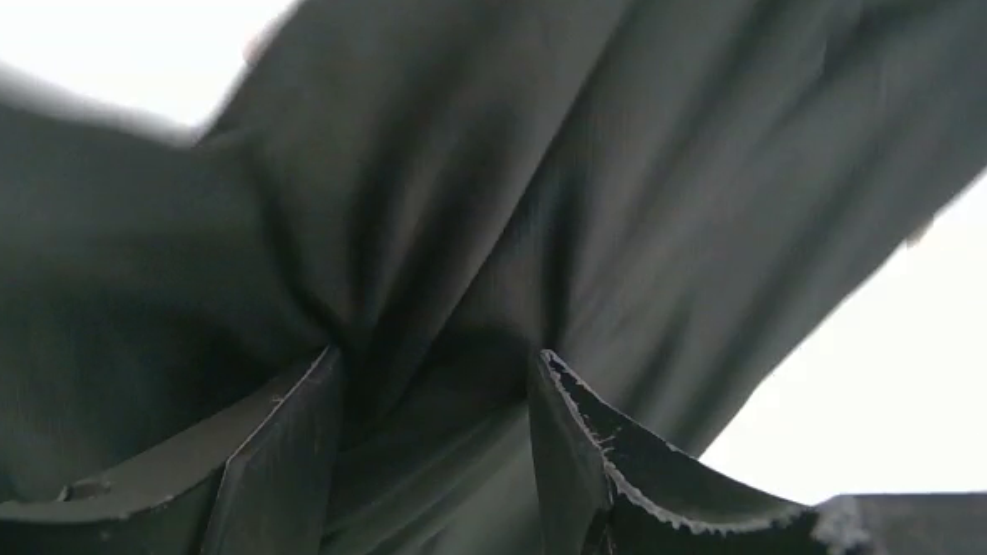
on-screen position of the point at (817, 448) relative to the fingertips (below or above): below
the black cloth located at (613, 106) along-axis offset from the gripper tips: 0.051 metres
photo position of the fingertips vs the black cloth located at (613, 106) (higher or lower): lower
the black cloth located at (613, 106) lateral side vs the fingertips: right
